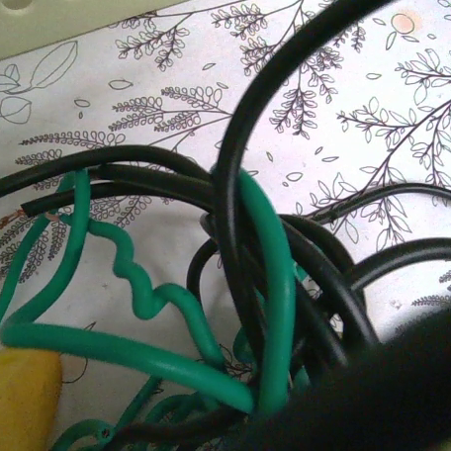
the cream basket located at x=10, y=17 along-axis offset from the gripper tips = 42 millimetres
Up or down in image to aim the gripper at the cream basket located at x=10, y=17 = Up
required lateral move for the cream basket located at x=10, y=17 = Left
